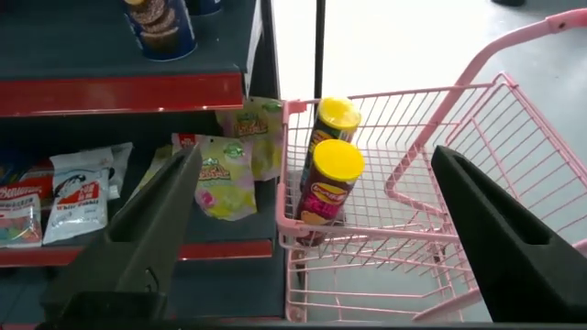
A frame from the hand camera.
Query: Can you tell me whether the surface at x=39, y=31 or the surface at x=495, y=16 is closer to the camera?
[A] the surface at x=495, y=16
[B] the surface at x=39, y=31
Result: B
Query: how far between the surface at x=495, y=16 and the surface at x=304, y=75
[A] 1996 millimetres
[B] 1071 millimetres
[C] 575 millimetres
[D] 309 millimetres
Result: A
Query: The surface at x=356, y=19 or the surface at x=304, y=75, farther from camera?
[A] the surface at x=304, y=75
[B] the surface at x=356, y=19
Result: B
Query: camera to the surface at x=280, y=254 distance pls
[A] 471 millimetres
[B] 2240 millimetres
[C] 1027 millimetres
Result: C
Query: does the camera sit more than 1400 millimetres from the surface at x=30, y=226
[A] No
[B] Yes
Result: A
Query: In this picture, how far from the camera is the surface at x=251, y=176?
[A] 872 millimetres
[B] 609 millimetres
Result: B
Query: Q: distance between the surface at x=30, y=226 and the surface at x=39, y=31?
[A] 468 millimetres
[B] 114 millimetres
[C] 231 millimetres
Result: A
